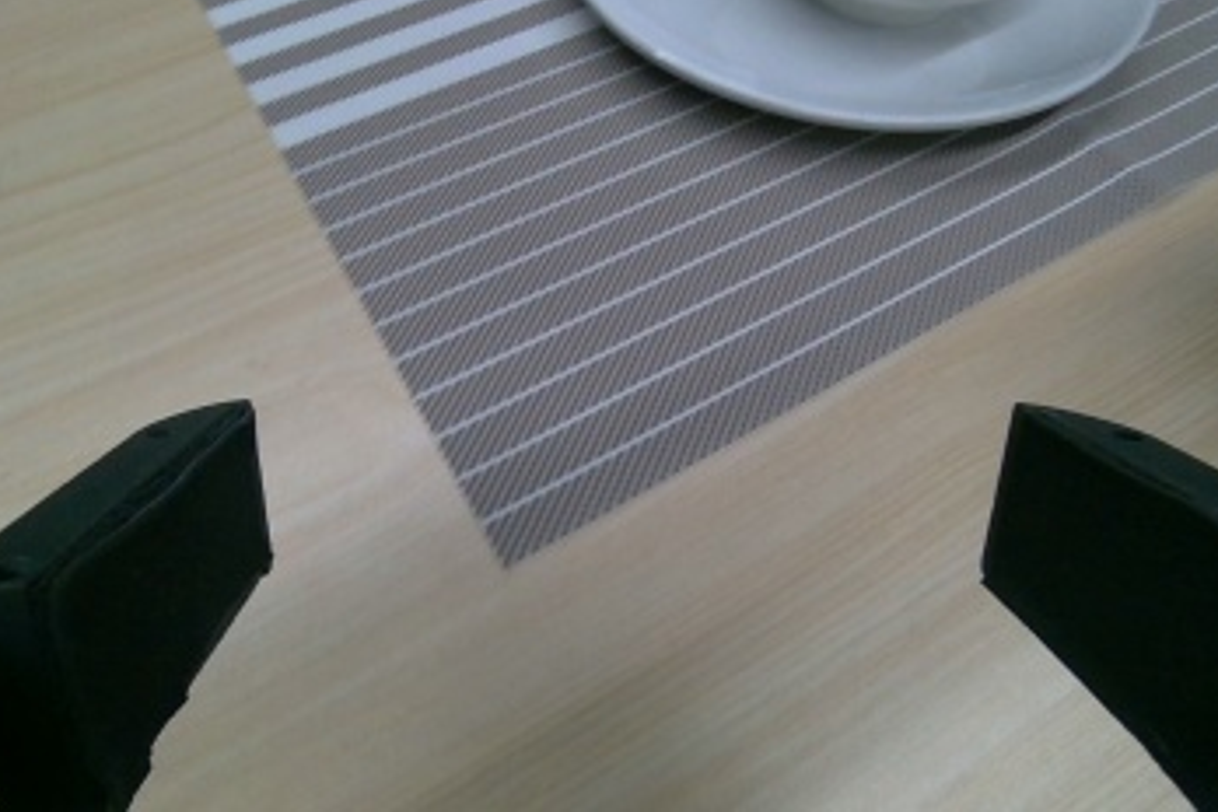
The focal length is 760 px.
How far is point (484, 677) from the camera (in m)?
0.17
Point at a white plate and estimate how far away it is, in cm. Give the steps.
Position in the image: (733, 29)
Opposite edges: (638, 52), (1132, 52)
Size in pixels = 1132 - 638 = 494 px
True size ≈ 15.0 cm
Distance from the camera = focal length * true size / size in pixels = 760 * 15.0 / 494 = 23.1 cm
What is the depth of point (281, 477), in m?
0.19
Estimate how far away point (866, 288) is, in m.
0.21
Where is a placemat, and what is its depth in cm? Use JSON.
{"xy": [642, 257], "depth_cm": 21.6}
